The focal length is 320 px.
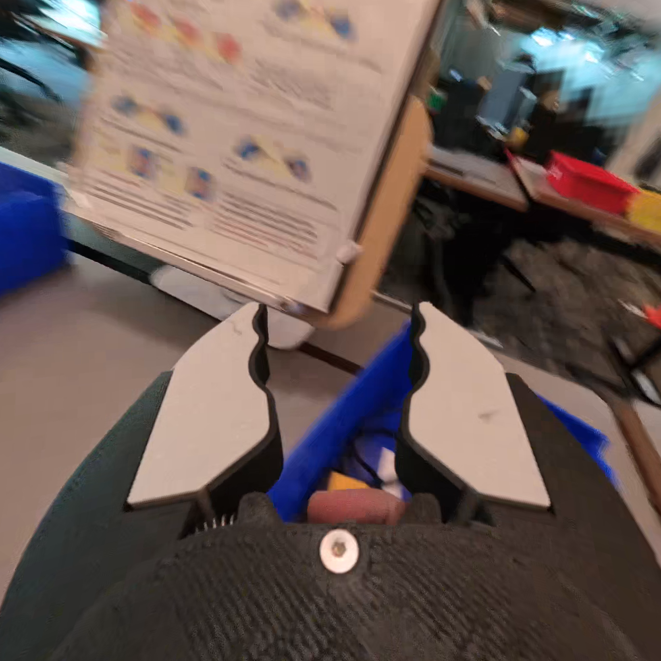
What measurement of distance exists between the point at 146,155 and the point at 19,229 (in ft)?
0.565

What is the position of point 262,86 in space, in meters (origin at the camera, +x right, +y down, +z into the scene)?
(-0.062, -0.230, 0.303)

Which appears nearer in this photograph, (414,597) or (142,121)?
(414,597)

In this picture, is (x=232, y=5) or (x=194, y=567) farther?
(x=232, y=5)

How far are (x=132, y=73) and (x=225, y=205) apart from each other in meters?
0.154

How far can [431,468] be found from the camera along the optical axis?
6.8 centimetres

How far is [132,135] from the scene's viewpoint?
1.077ft

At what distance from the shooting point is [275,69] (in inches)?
11.77

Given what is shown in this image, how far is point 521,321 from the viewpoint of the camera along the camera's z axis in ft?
6.679

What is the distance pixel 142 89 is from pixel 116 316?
0.245 meters

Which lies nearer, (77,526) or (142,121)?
(77,526)

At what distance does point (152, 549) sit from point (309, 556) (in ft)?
0.087

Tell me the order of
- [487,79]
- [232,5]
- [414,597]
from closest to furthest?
[414,597]
[232,5]
[487,79]

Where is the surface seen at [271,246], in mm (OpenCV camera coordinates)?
(-57, -85, 326)

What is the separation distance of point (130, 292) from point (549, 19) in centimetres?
732.5

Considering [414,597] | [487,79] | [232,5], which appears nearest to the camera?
[414,597]

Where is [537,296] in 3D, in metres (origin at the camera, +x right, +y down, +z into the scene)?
(1.538, -0.254, 2.344)

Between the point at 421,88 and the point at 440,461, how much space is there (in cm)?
33.2

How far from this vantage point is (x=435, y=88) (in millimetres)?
2191

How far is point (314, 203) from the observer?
315 millimetres

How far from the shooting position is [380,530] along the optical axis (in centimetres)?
5.3

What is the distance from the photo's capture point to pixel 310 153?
1.009 ft

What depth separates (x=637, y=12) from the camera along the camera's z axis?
439.1cm
